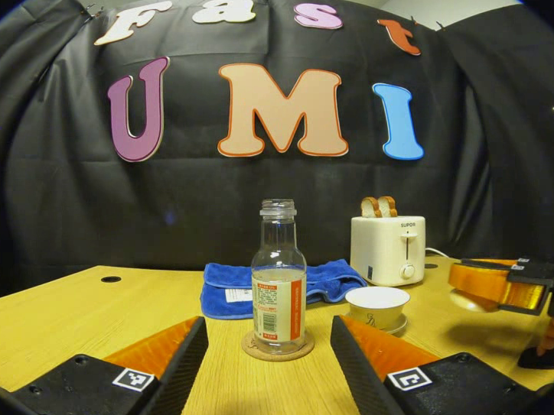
<question>Could you tell me the width of the bottle?</question>
<answer>5.9 centimetres</answer>
<question>What's the length of the vector from the white toaster located at [387, 260] to the cup located at [377, 302]?</question>
<answer>19.4 centimetres</answer>
